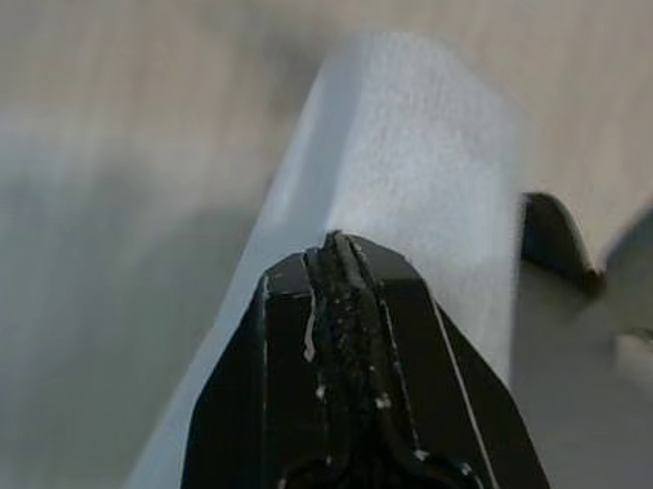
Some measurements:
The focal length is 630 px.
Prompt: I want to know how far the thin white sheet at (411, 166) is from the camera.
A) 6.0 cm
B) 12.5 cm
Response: B)

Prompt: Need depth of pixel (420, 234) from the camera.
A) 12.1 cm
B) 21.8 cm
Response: A)

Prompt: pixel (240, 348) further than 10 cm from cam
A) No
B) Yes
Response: A)

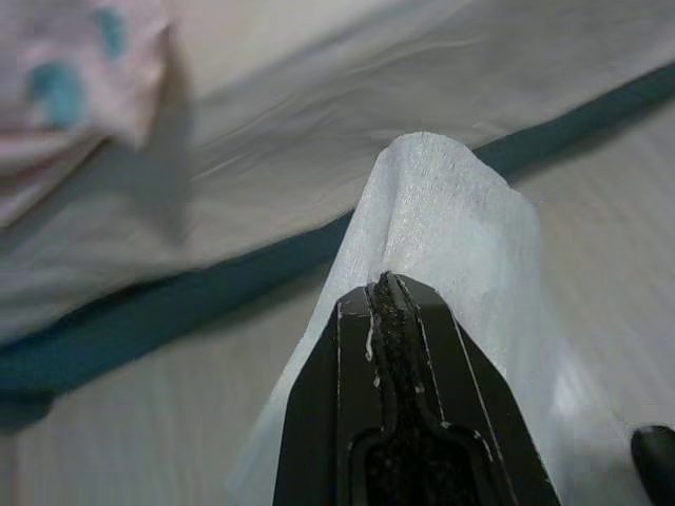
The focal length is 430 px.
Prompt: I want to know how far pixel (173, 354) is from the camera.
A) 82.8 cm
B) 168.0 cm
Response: A)

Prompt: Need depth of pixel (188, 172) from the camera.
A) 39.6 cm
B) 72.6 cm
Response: A)

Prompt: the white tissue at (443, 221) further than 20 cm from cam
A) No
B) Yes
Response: A)

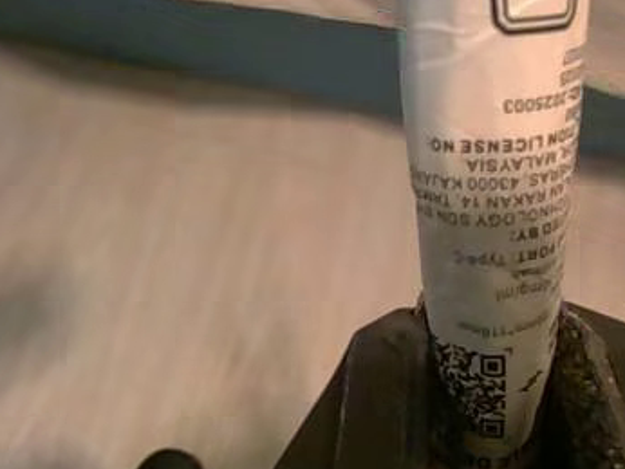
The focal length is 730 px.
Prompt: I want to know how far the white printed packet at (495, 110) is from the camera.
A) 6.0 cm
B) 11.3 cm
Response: A)

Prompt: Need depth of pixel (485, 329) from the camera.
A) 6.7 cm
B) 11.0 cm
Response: A)

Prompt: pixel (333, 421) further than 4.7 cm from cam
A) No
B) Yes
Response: B)

